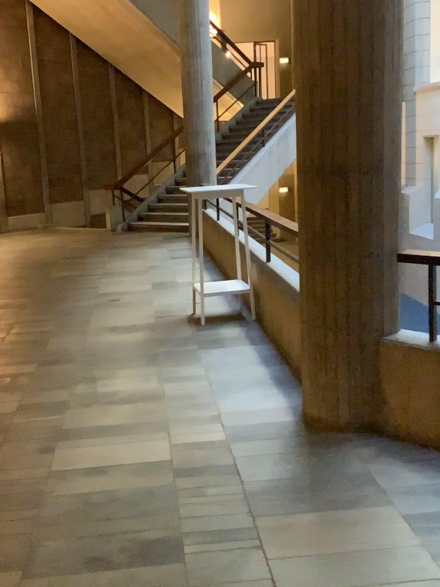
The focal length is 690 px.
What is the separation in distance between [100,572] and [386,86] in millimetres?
2507

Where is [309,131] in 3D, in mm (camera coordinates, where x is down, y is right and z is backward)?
(-829, 457, -3490)

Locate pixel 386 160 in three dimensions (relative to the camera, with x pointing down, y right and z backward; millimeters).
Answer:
(-669, 836, -3446)

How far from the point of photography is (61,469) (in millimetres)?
3346

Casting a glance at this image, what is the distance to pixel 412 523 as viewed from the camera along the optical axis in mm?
2799

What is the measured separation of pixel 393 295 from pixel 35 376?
97.5 inches

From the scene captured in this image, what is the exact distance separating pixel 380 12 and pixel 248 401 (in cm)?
227

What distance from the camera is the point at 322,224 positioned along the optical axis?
11.7 feet

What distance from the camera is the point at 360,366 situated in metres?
3.62

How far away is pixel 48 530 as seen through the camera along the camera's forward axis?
2815mm

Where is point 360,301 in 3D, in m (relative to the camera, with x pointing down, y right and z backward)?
(0.04, 0.72, -3.53)

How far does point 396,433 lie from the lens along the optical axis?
11.8 ft

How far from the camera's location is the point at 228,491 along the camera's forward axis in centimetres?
310

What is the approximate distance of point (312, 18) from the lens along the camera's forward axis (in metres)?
3.32

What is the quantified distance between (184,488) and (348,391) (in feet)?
3.40

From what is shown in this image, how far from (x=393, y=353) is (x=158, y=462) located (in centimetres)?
132

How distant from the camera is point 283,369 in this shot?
15.4 feet
